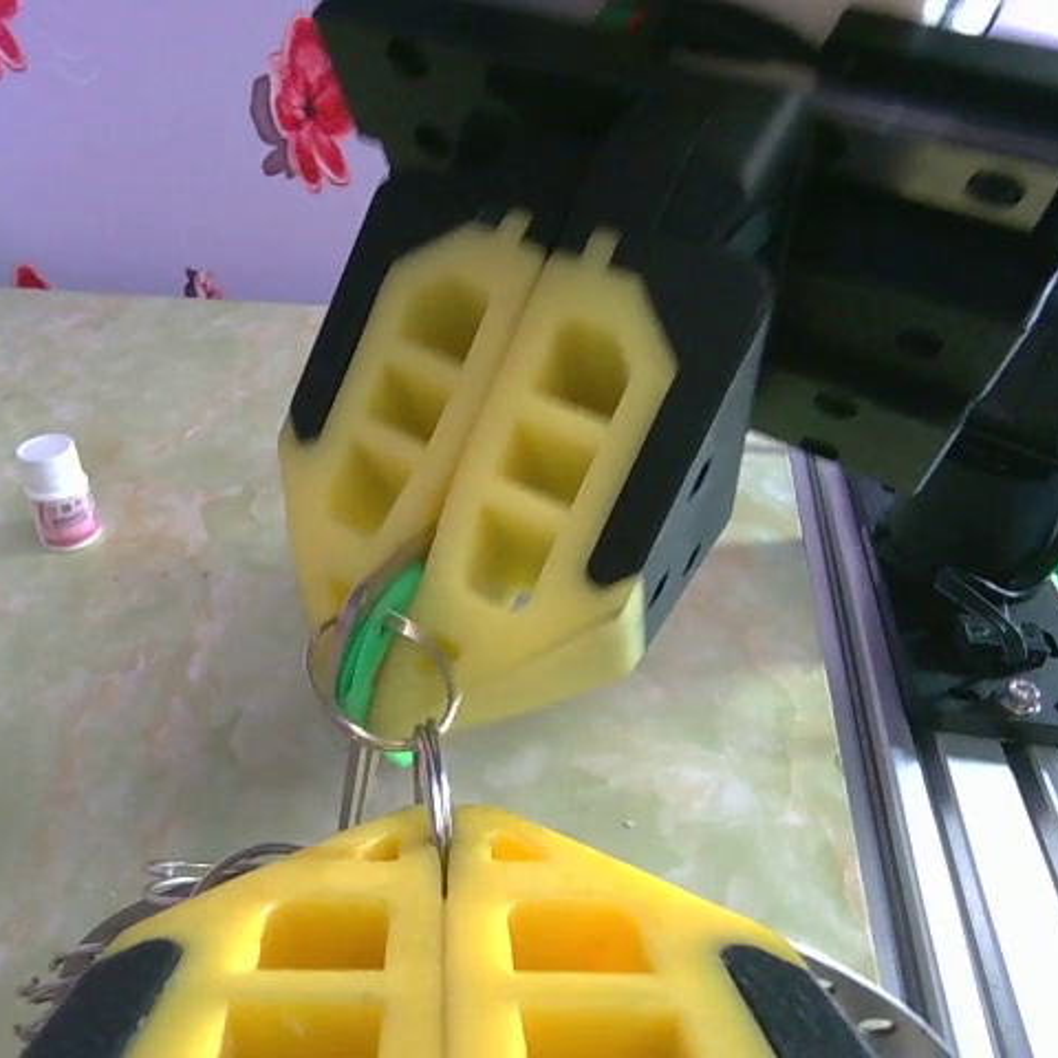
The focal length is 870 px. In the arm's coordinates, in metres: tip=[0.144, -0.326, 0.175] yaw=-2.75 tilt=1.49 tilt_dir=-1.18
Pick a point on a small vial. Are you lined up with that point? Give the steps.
Small vial: pixel (56, 483)
Going straight down, the gripper lands: below the image
Error right in the image ≈ -0.186 m
Error up in the image ≈ 0.276 m
Image right, in the arm's axes = (cos(yaw), sin(yaw)) = (cos(-2.75), sin(-2.75)) = (-0.924, -0.382)
Image up, in the arm's axes = (-sin(yaw), cos(yaw)) = (0.382, -0.924)
Move = error right * image right + error up * image up = -0.186 * (-0.924, -0.382) + 0.276 * (0.382, -0.924) = (0.277, -0.184) m
Goal = tip + move = (0.144, -0.326) + (0.277, -0.184) = (0.421, -0.510) m
Distance to move = sqrt(0.277^2 + (-0.184)^2) = 0.333 m
Lined up (within 0.02 m)? 0.333 >= 0.02, so no
